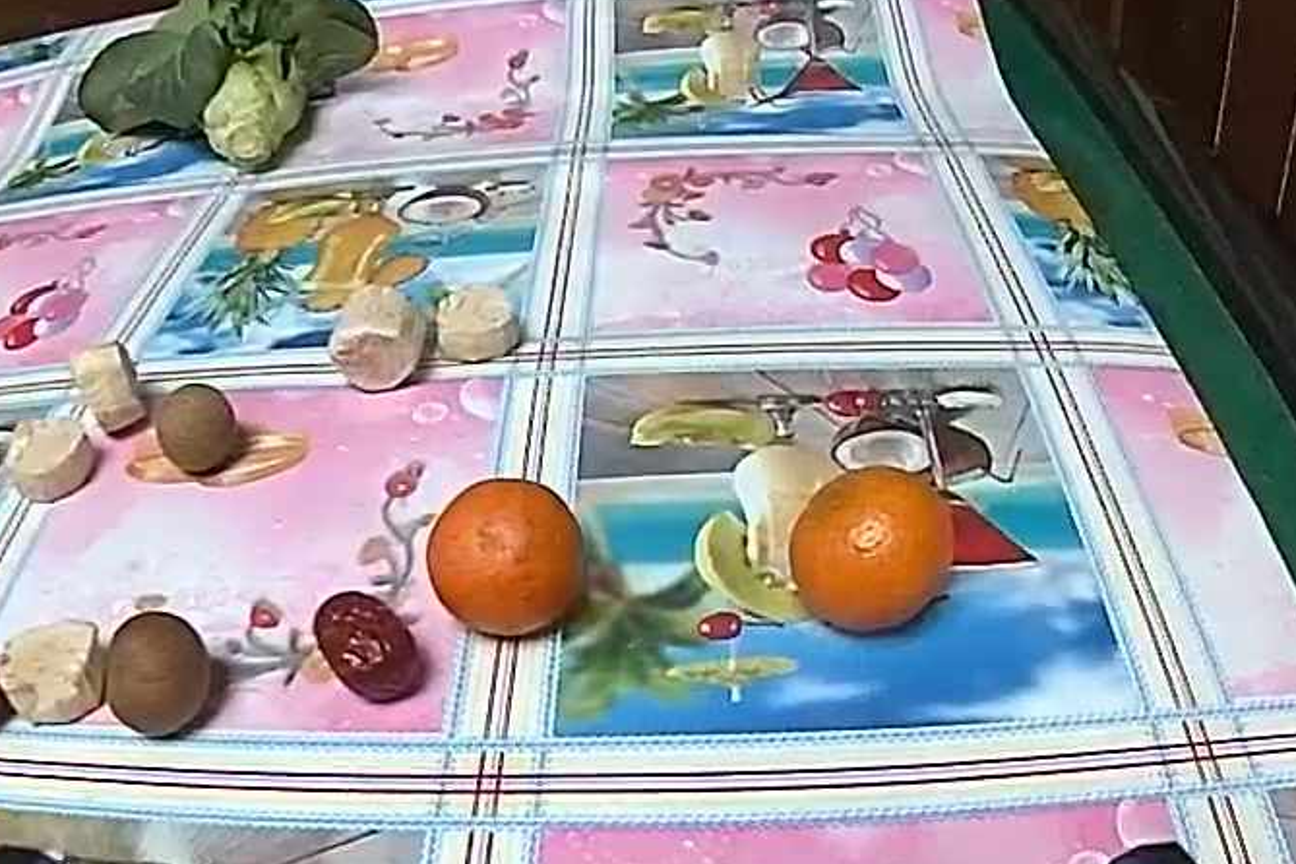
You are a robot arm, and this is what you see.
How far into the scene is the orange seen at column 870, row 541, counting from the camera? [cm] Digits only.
24
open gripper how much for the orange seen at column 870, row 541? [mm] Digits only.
34
